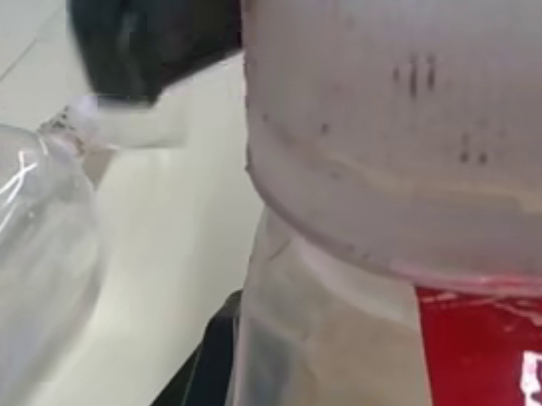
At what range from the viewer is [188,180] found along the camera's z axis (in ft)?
1.186

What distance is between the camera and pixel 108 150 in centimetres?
39.4

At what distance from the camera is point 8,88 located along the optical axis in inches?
18.68

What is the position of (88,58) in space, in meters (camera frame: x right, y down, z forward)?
(-0.012, -0.010, 0.057)

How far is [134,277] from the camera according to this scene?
1.006 feet

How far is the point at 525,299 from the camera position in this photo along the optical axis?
0.056m

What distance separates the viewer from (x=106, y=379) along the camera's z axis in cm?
26.2

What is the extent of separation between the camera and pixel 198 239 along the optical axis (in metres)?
0.322

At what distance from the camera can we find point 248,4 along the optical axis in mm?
61

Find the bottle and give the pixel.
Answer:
(515, 345)
